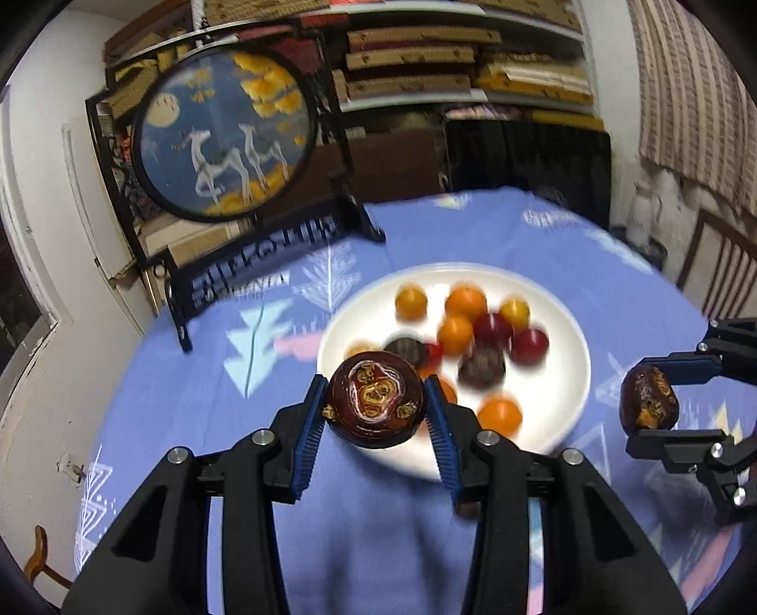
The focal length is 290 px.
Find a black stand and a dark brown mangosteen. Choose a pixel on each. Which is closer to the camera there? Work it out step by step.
Black stand: pixel (227, 142), depth ≈ 34.5 cm
Dark brown mangosteen: pixel (376, 400), depth ≈ 10.5 cm
Compare the depths: 10.5 < 34.5
Closer to the camera: dark brown mangosteen
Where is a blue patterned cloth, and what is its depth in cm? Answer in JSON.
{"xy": [199, 412], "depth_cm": 26.8}
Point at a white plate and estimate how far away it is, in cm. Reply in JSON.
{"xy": [575, 379], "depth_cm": 20.7}
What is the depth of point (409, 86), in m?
0.931
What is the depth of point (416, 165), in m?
1.110
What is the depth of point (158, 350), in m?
0.366
